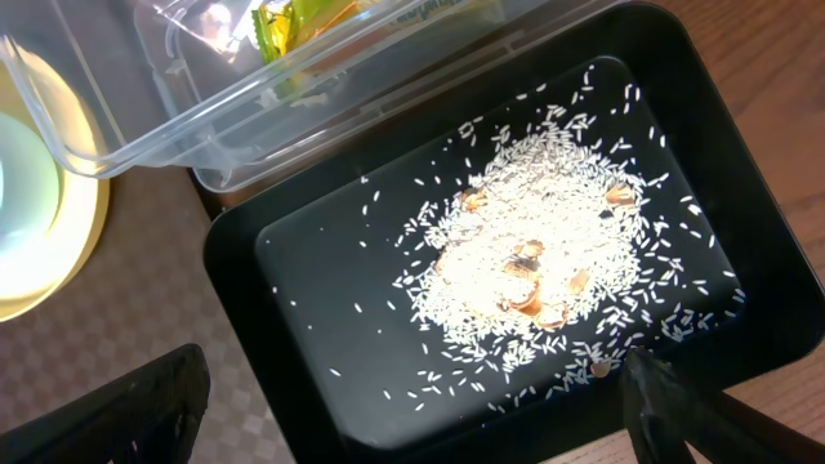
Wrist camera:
Robot self-check: advance 10 inches in gripper direction; still short of the rice-like crumbs located at (542,251)? (Y/N)
N
Are you pointing at the rice-like crumbs located at (542,251) closely enough that the miss is under 1.6 inches? (Y/N)
N
